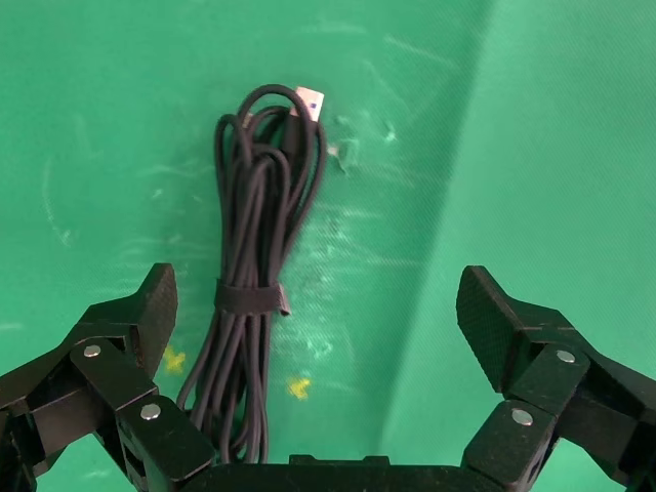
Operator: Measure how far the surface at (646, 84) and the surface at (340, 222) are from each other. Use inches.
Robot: Straight line: 7.3 inches.
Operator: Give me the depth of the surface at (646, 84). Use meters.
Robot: Depth: 0.259 meters.
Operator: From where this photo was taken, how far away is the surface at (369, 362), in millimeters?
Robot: The surface at (369, 362) sits about 254 millimeters away.
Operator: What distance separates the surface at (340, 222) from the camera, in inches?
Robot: Around 9.6 inches.
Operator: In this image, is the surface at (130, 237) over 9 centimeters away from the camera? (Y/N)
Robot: Y.
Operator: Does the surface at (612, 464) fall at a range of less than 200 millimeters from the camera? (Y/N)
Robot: Y.
